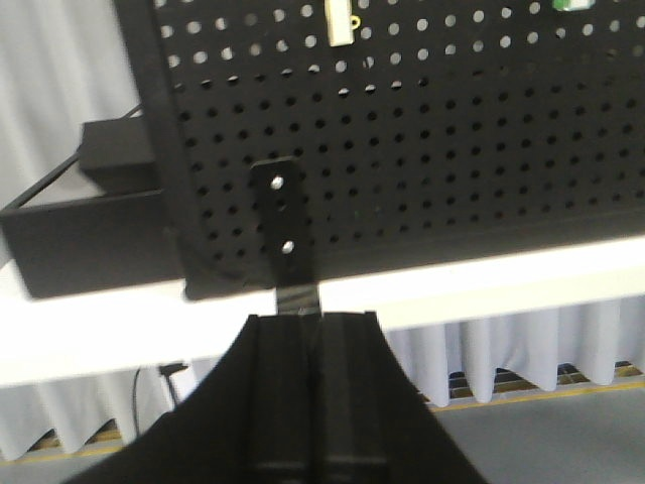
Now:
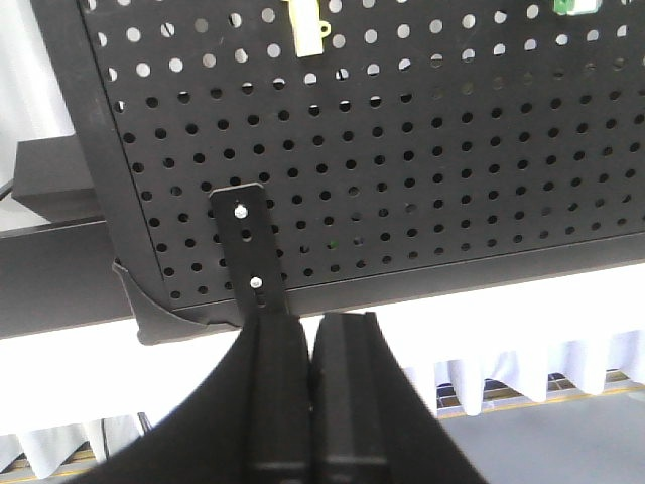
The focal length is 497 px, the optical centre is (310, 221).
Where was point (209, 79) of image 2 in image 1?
[254, 65]
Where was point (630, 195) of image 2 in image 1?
[624, 173]
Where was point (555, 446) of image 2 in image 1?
[565, 436]
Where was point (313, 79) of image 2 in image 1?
[343, 66]
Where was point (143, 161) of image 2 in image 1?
[196, 137]
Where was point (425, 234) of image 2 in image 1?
[439, 206]
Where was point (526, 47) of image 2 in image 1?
[529, 39]
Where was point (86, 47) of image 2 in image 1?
[153, 38]
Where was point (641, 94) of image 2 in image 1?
[632, 81]
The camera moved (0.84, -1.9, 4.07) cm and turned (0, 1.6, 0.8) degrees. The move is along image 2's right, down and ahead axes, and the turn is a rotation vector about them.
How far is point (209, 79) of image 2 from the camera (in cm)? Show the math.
Same point in image 1: (254, 65)
Lens distortion: small
With the camera's turn undone = (254, 65) rotated by (0, -1.6, -0.8) degrees = (238, 65)
Parallax in x = 238 - 209 = 29 px
Pixels from centre = 238 - 310 = -72 px
Depth = (focal length * move right - pixels from centre * move ahead) / parallax = (497 * 0.84 - (-72) * 4.07) / 29 = (417.48 - (-293.04)) / 29 = 710.52 / 29 = 24.5 cm
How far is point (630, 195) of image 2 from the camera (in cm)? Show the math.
Same point in image 1: (624, 173)
Lens distortion: small
With the camera's turn undone = (624, 173) rotated by (0, -1.6, -0.8) degrees = (604, 170)
Parallax in x = 604 - 630 = -26 px
Pixels from centre = 604 - 310 = 294 px
Depth = (focal length * move right - pixels from centre * move ahead) / parallax = (497 * 0.84 - 294 * 4.07) / (-26) = (417.48 - 1196.58) / (-26) = -779.1 / (-26) = 30.0 cm
